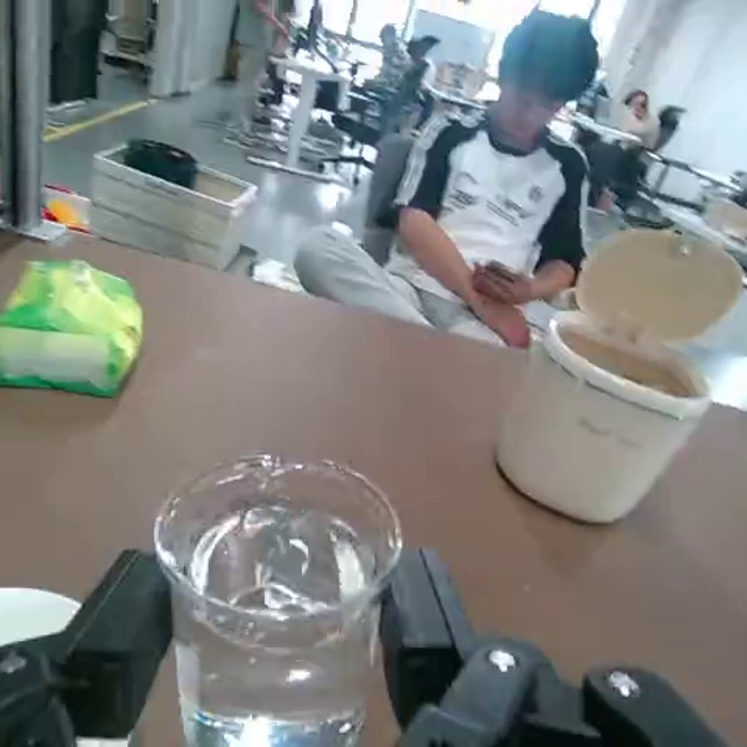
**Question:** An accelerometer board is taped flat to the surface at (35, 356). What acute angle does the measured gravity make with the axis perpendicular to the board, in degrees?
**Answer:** 88

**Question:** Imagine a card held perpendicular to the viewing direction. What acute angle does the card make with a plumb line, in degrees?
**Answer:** 29

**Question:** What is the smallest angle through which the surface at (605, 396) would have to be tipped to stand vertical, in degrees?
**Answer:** 4

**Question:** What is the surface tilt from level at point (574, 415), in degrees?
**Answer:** 87

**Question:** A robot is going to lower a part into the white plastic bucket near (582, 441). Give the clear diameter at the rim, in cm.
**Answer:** 11.9

